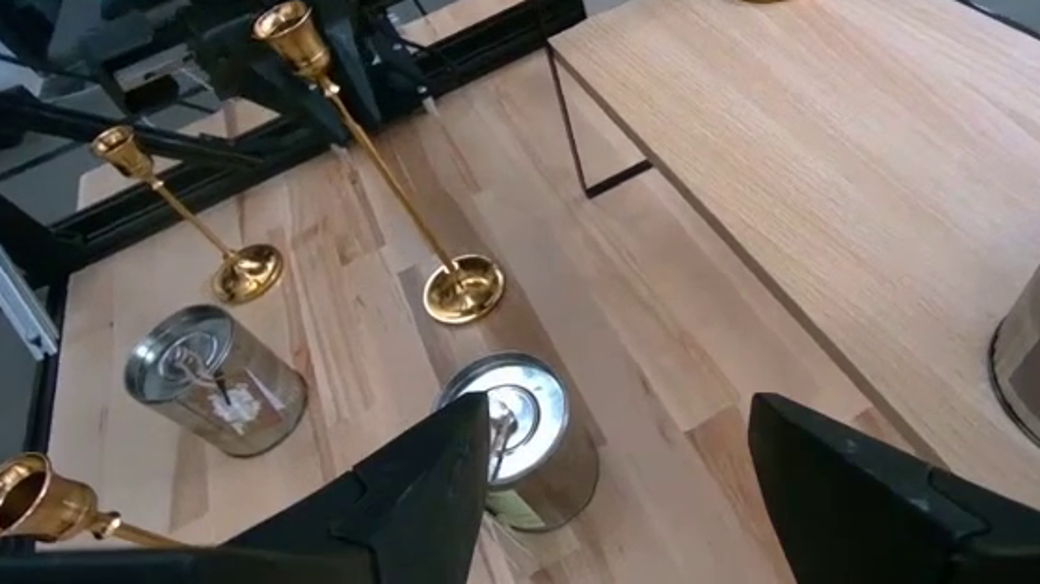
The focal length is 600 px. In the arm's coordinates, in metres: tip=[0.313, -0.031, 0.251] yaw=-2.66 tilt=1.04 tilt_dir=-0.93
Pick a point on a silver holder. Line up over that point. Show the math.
Silver holder: pixel (508, 432)
Where the gripper would land: below the picture
Error right in the picture ≈ -0.092 m
Error up in the picture ≈ 0.089 m
Picture right, in the arm's axes = (cos(yaw), sin(yaw)) = (cos(-2.66), sin(-2.66)) = (-0.886, -0.463)
Picture up, in the arm's axes = (-sin(yaw), cos(yaw)) = (0.463, -0.886)
Move = error right · picture right + error up · picture up = -0.092 · (-0.886, -0.463) + 0.089 · (0.463, -0.886) = (0.123, -0.036) m
New position = tip + move = (0.313, -0.031) + (0.123, -0.036) = (0.436, -0.067) m
Length of the move = √(0.123² + (-0.036)²) = 0.128 m
Already lined up (within 0.02 m)? 0.128 ≥ 0.02, so no
